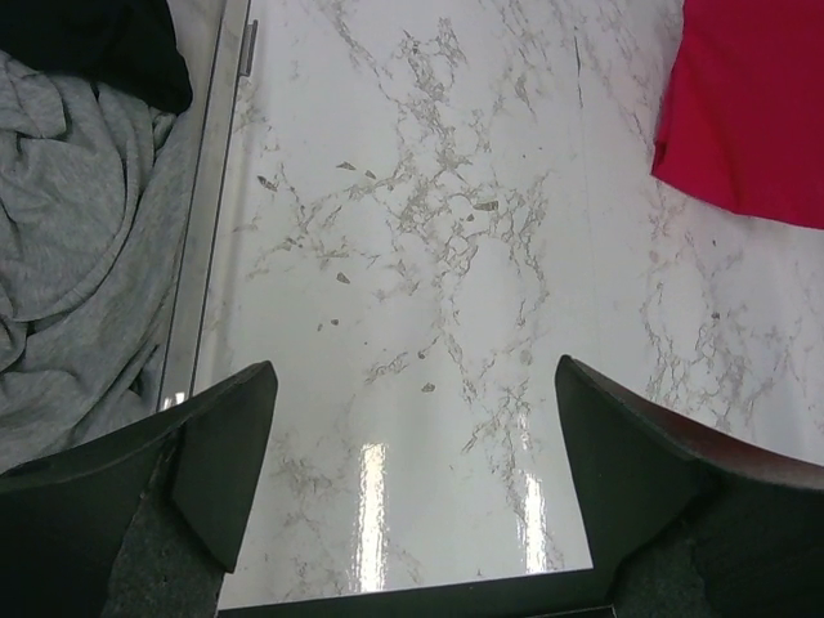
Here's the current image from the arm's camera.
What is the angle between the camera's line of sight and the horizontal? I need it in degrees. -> 65
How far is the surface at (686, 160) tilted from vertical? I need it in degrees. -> 65
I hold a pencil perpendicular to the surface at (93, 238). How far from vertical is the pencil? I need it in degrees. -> 9
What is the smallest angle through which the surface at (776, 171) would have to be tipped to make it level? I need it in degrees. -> 76
